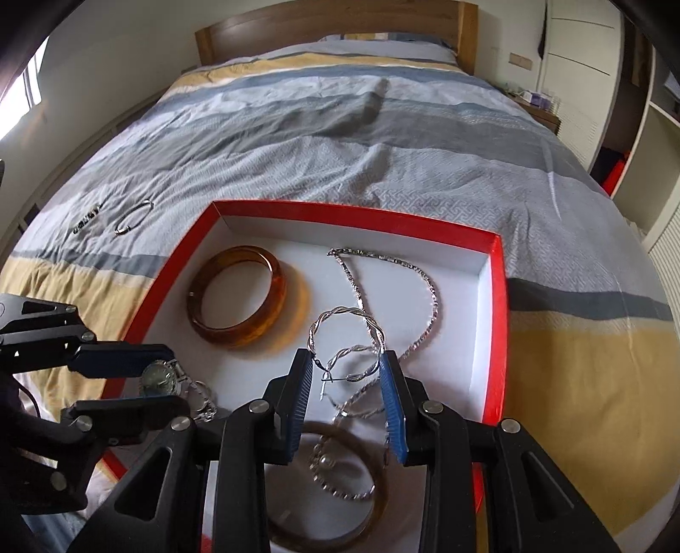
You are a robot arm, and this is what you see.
How far away from the viewer does the surface at (243,414) sit, in inches? Answer in a sentence. Answer: From where the picture was taken, the surface at (243,414) is about 2.8 in away.
Find which of the surface at (501,297) and the surface at (393,289) lies farther from the camera. Answer in a sentence. Answer: Comparing the surface at (501,297) with the surface at (393,289), the object at greater depth is the surface at (393,289).
What's the distance from my viewpoint to the surface at (533,132), in inches? Answer in a sentence. Answer: The camera sees the surface at (533,132) at a depth of 12.2 in.
How far back from the lens is the surface at (314,253), in inches? Answer in a sentence. Answer: The image puts the surface at (314,253) at a depth of 7.2 in.
